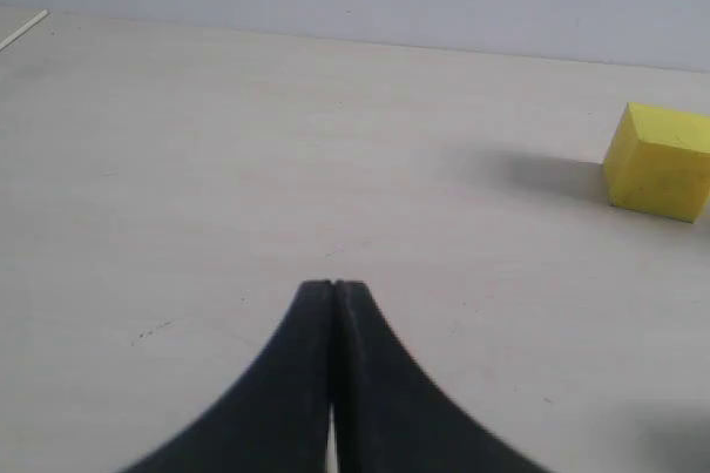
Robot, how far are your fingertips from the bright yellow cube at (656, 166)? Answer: approximately 37.9 cm
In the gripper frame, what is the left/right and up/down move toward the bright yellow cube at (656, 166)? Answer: right 23.1 cm / down 7.2 cm
